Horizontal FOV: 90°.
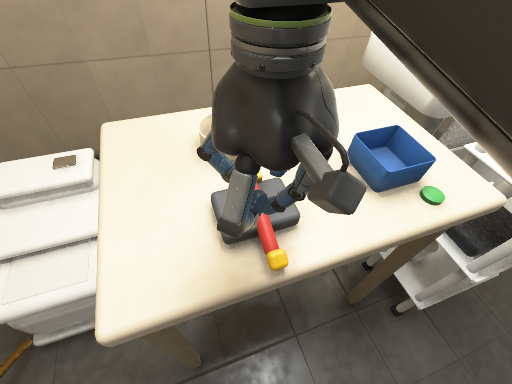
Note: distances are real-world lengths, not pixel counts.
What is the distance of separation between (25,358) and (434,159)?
4.858ft

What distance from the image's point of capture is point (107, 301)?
1.190 feet

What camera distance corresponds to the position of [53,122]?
1365 millimetres

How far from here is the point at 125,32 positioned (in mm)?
1178

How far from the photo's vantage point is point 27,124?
4.359 ft

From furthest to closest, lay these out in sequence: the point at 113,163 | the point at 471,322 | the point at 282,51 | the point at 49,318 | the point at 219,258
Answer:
the point at 471,322 → the point at 49,318 → the point at 113,163 → the point at 219,258 → the point at 282,51

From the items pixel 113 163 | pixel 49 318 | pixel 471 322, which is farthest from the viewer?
pixel 471 322

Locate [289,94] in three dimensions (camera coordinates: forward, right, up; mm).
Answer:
(153, 20, 59)

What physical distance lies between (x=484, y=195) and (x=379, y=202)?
0.23 metres

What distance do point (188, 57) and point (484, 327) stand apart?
75.16 inches

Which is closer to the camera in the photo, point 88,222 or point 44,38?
point 88,222

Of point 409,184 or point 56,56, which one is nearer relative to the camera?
point 409,184

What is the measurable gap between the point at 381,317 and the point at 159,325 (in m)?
1.09

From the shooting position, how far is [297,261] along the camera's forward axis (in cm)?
41.7

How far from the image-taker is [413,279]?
1044 mm

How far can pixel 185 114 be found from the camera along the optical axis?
2.145ft

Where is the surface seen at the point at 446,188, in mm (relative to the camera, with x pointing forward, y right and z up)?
(540, 404, 7)

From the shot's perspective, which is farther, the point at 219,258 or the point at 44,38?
the point at 44,38

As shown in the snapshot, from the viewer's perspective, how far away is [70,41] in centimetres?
113.4

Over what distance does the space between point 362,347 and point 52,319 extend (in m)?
1.17

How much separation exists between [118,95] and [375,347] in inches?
68.05

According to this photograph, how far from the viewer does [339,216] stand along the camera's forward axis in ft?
1.57

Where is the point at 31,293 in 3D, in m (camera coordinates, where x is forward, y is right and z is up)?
(0.798, -0.704, -0.318)
